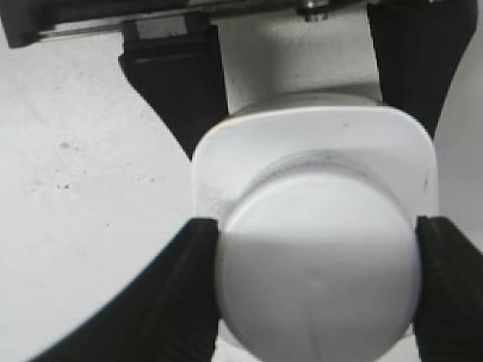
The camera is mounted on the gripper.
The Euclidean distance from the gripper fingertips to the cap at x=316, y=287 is 2.4 centimeters.
